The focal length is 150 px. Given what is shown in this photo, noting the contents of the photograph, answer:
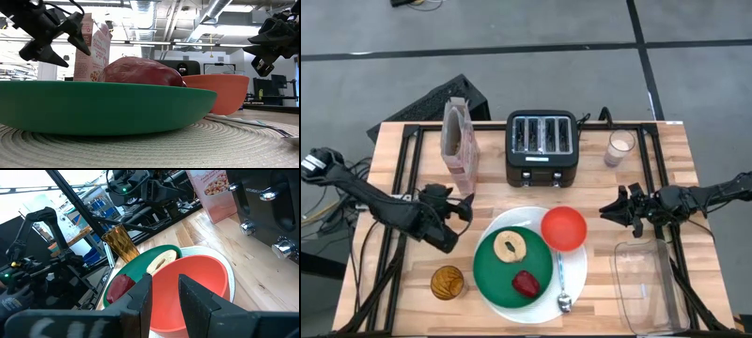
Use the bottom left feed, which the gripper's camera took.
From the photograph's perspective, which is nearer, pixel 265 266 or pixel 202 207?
pixel 265 266

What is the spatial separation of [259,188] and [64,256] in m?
0.860

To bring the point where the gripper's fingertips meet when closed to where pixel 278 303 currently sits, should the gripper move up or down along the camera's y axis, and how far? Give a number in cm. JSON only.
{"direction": "down", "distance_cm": 4.6}

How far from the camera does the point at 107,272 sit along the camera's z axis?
28.16 inches

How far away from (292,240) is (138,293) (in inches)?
9.88

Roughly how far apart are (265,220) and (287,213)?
0.052 metres

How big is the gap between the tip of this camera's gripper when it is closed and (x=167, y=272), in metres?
0.179

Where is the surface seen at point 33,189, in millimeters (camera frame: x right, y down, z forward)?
(-2733, -1549, 3507)

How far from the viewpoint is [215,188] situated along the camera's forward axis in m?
0.463

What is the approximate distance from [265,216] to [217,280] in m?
0.133

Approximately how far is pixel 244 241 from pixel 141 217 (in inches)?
38.41

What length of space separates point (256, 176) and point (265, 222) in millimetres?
79

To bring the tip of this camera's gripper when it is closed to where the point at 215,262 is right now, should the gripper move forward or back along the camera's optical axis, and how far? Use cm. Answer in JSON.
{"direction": "forward", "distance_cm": 12.9}

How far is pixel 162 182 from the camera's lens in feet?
1.465

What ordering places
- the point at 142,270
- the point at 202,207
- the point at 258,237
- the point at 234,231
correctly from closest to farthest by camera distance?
the point at 258,237 < the point at 234,231 < the point at 142,270 < the point at 202,207

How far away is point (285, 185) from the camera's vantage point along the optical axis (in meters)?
0.182

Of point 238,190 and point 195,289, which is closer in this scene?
point 195,289

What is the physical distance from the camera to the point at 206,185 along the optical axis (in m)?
0.463

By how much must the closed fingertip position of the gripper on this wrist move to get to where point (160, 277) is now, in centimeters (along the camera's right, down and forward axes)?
(0.6, 2.3, 17.4)

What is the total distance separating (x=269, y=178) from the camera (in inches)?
7.85

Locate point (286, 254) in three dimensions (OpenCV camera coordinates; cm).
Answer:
(19.8, -0.1, 22.2)

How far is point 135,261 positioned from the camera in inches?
20.35

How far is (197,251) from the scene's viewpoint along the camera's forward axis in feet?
1.357

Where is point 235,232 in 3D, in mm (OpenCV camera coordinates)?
(221, -60, 401)

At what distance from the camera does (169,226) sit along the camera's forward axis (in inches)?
29.35

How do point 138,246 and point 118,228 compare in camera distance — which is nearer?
point 118,228

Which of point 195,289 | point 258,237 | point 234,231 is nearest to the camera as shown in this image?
point 195,289
